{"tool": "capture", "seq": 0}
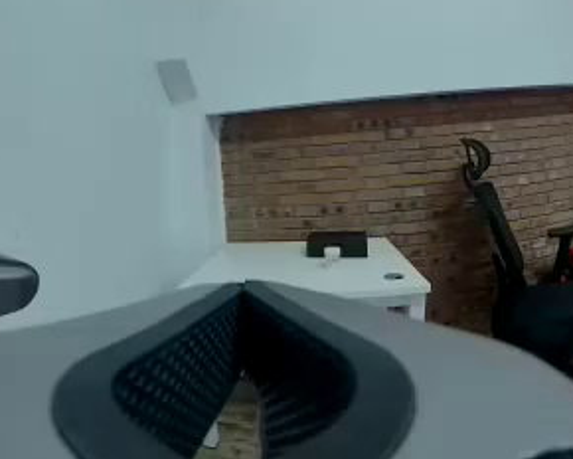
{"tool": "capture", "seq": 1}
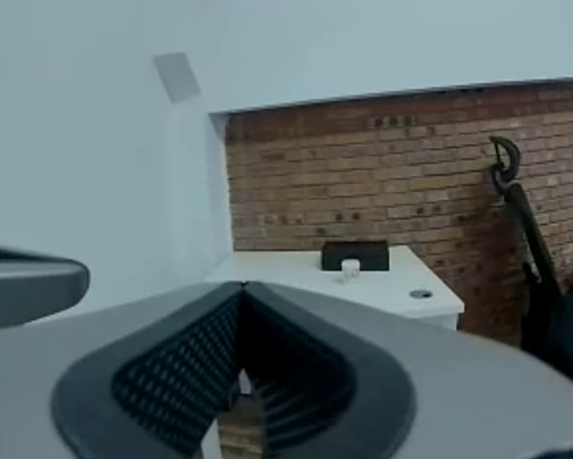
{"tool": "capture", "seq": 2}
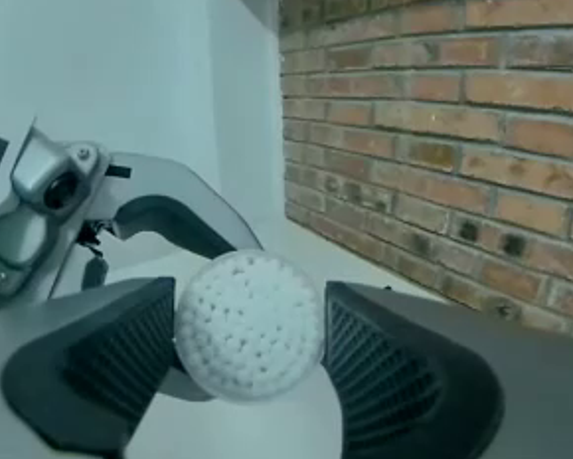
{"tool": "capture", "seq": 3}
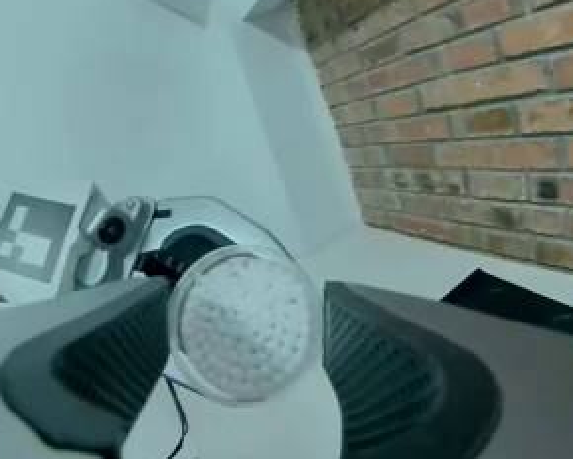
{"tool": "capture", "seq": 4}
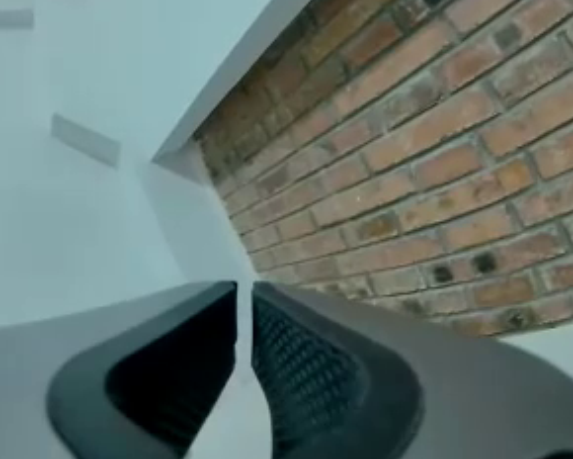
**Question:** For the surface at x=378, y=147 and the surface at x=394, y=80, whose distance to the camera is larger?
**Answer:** The surface at x=378, y=147.

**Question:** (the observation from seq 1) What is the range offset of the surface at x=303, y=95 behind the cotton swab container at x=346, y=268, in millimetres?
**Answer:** 152 mm.

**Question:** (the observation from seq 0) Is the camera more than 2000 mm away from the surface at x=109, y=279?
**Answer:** No.

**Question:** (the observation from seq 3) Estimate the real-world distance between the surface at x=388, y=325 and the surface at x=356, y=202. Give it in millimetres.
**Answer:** 823 mm.

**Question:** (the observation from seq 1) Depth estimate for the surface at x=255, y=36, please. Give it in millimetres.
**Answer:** 1089 mm.

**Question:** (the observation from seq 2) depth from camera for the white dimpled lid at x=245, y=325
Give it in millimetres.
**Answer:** 107 mm.

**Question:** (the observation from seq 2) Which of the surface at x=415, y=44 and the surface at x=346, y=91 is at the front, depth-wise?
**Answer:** The surface at x=415, y=44.

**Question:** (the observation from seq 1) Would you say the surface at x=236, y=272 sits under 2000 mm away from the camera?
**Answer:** Yes.

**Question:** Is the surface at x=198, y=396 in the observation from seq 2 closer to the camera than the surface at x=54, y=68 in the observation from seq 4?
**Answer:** Yes.

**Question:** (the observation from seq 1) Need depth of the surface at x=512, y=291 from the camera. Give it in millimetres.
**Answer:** 1335 mm.

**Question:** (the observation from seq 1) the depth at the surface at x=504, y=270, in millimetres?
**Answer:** 1319 mm.

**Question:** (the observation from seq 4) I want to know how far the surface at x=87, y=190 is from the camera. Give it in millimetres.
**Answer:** 772 mm.

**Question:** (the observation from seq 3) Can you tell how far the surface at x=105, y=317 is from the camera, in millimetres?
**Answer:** 70 mm.

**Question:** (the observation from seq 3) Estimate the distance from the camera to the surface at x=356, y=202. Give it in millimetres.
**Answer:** 874 mm.

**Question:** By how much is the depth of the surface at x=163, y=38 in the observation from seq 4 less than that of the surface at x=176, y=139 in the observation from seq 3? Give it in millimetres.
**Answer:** 253 mm.

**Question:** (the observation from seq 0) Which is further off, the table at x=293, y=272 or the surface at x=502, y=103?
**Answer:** The surface at x=502, y=103.

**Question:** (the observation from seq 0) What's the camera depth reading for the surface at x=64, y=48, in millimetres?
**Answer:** 591 mm.

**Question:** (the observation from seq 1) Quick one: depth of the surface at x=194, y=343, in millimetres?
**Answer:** 89 mm.

